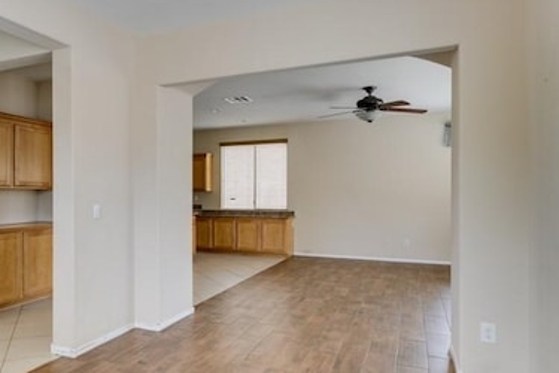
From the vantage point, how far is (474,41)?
3113mm

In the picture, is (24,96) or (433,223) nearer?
(24,96)

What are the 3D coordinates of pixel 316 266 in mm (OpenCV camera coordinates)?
(589, 1408, 7634)

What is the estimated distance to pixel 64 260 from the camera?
310 centimetres

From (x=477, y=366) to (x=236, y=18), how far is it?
3.17 m

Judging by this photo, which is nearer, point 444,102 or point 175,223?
point 175,223

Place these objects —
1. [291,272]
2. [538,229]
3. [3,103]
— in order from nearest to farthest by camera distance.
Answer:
1. [538,229]
2. [3,103]
3. [291,272]

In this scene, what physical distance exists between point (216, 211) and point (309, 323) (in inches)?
210

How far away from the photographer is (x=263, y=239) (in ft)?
29.2

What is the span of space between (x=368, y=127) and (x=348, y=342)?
5429mm

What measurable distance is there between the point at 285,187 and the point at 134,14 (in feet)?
19.8

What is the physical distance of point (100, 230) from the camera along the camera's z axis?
135 inches

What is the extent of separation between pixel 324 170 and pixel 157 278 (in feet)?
17.9

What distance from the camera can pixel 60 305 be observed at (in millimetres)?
3110

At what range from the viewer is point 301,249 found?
29.1ft

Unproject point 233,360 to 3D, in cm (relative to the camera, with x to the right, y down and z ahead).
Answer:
(-38, 135, 325)

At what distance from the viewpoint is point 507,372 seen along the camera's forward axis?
3.06 metres

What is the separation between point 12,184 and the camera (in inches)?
177

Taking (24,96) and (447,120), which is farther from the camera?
(447,120)

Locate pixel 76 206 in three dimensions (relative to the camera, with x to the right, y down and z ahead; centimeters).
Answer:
(-162, 16, 312)

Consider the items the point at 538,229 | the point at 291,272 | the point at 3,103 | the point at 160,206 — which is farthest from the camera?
the point at 291,272

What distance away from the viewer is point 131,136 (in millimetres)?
3873

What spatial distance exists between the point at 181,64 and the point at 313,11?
125 cm
